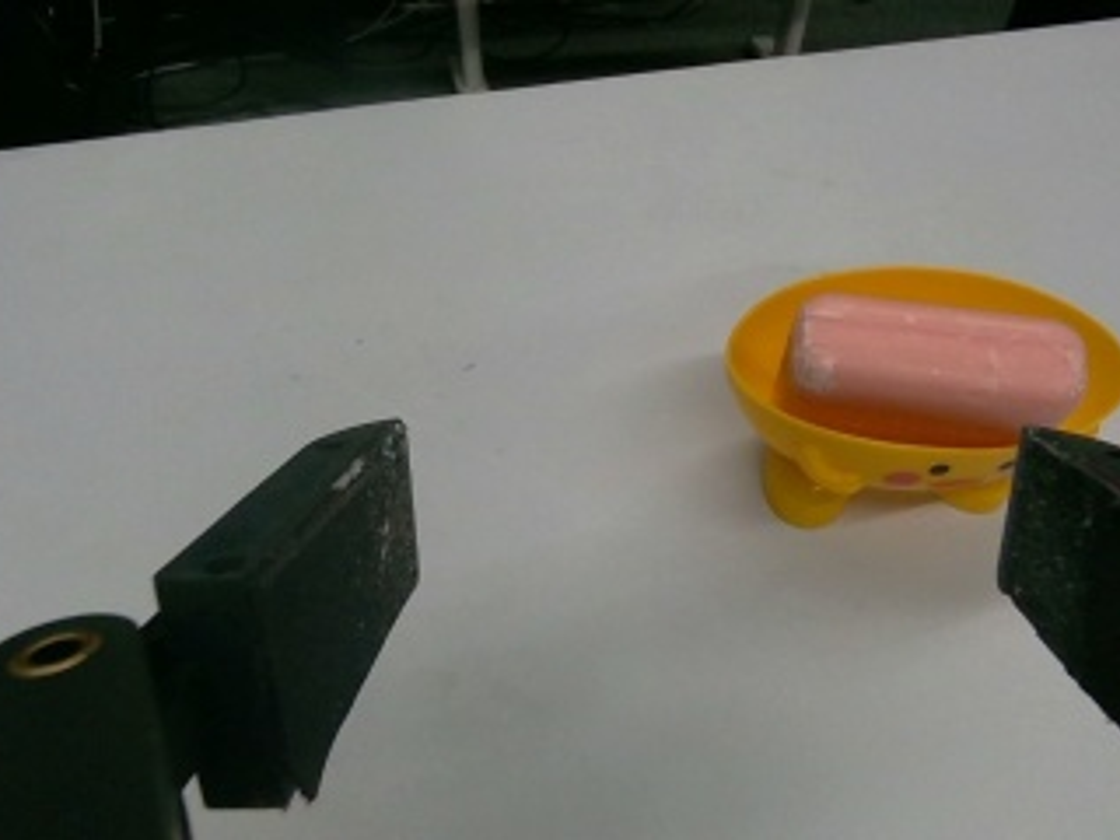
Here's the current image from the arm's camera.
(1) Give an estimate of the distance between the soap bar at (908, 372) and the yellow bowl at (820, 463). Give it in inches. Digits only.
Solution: 1.4
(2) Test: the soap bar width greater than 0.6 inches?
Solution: Yep.
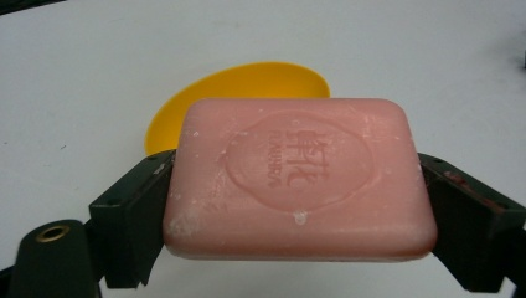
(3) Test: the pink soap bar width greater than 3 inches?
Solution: Nope.
